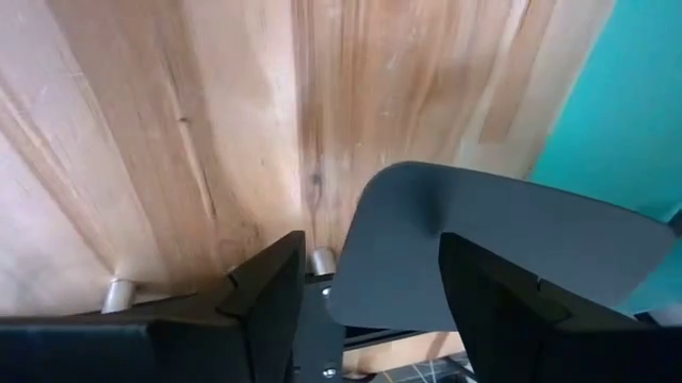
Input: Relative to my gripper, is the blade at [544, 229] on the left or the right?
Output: right
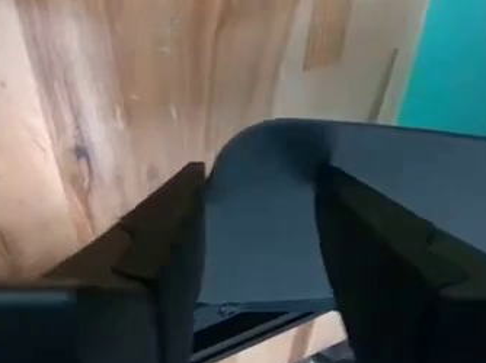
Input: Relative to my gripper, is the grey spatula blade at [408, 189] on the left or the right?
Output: right
